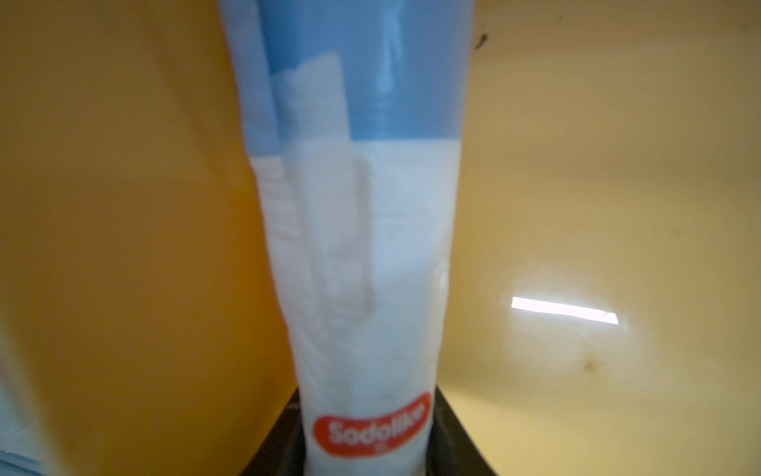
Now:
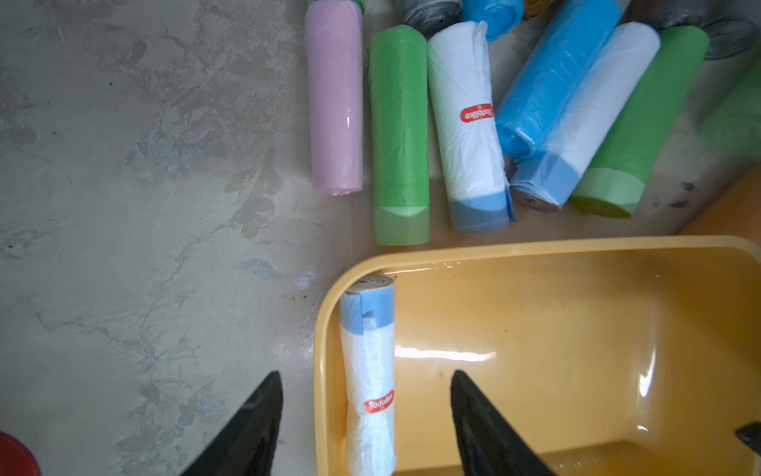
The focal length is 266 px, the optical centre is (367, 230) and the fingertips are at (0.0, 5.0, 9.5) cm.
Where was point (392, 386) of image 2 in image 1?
[428, 376]
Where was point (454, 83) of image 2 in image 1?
out of view
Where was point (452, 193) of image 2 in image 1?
out of view
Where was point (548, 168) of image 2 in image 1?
out of view
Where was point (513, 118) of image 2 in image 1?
out of view
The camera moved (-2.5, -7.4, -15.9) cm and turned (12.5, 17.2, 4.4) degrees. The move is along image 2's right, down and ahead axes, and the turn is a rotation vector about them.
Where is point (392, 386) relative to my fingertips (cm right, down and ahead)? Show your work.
Same point in image 1: (428, 376)
Lens distortion: small, but non-square pixels can throw off triangulation
Estimated depth ≈ 21.4 cm
Right of the camera ≈ 2.0 cm
Down from the camera ≈ 11.7 cm
Offset = (right, down, depth) − fingertips = (2.0, 11.7, 21.4) − (0.0, 5.0, 9.5) = (2.0, 6.7, 11.9) cm
Between the fingers? no
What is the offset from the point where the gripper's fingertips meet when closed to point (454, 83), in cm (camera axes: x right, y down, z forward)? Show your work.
Same point in image 1: out of view, so can't triangulate
Estimated depth ≈ 20.1 cm
Right of the camera ≈ 6.5 cm
Down from the camera ≈ -10.4 cm
Offset = (right, down, depth) − fingertips = (6.5, -10.4, 20.1) − (0.0, 5.0, 9.5) = (6.5, -15.4, 10.6) cm
Between the fingers? no
